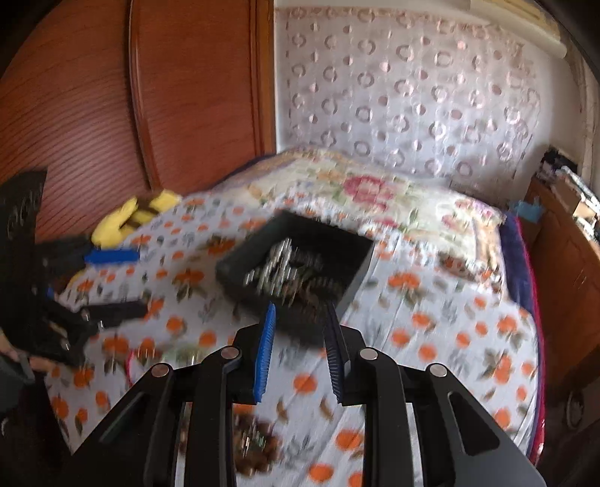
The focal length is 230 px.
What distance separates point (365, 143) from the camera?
1.836 m

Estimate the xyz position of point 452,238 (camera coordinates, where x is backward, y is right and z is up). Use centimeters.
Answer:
(-77.2, 60.9, 5.8)

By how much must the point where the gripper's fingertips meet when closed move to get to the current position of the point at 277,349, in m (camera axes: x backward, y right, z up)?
(-0.084, -0.022, -0.059)

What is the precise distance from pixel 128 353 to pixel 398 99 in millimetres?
2109

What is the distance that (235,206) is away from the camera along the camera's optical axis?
41.7 cm

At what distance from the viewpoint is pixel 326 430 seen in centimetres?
15.2

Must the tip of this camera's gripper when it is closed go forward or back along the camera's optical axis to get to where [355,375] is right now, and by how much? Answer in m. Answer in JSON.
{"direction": "back", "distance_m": 0.058}

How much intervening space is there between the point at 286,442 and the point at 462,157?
2.102 metres

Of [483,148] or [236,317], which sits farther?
[483,148]

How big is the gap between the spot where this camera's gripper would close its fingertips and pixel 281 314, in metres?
0.073

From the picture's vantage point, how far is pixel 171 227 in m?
0.375

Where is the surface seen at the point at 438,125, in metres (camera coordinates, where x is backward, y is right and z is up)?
(-1.401, 1.131, 1.030)

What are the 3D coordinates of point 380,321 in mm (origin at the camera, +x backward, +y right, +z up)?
(-233, 88, -75)

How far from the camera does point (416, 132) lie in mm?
1544

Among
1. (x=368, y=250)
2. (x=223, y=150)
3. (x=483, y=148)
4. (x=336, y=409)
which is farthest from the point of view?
(x=483, y=148)

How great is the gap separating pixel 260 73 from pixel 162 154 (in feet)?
2.453

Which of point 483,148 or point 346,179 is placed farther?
point 483,148

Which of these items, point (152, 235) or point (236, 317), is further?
point (152, 235)

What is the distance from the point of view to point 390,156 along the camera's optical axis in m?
1.795

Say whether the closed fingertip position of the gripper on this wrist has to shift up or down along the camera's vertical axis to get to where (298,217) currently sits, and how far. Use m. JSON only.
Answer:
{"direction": "up", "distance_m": 0.082}

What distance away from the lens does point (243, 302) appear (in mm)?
231

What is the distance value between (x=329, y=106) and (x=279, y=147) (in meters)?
0.729

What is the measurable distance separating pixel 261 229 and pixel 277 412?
19.9cm

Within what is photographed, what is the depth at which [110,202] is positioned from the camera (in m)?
0.662

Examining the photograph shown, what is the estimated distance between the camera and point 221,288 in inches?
10.74

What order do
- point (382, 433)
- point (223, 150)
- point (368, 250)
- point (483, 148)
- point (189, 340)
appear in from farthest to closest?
point (483, 148) > point (223, 150) > point (368, 250) > point (189, 340) > point (382, 433)

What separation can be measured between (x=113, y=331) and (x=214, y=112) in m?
1.063
